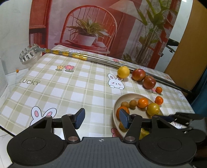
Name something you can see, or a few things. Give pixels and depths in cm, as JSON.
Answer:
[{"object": "yellow lemon", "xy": [123, 72], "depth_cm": 40.5}, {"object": "tablecloth", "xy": [64, 87], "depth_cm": 30.4}, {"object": "metal pole", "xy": [103, 60], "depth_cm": 47.5}]

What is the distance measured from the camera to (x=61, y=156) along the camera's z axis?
0.042m

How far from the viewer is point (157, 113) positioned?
275 mm

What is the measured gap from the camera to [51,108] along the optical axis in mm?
235

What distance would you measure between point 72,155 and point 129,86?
384 mm

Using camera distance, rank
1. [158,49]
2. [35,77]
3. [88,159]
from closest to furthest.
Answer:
[88,159] < [35,77] < [158,49]

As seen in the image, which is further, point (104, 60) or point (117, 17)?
point (117, 17)

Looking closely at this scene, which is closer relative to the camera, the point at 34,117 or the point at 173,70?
the point at 34,117

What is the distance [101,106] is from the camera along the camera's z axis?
0.289 meters

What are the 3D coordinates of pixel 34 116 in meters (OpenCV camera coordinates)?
(-0.173, 0.076, 0.198)

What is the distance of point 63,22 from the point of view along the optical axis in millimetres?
563

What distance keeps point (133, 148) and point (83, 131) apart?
0.619ft

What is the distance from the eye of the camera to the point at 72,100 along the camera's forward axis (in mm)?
278

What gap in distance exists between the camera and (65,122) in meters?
0.082

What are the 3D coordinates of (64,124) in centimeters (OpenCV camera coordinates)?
(-3.3, 3.3, 7.7)

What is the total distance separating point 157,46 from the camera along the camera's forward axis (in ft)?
2.404

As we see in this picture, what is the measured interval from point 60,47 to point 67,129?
60.9 centimetres

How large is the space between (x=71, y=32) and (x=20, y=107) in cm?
64.8
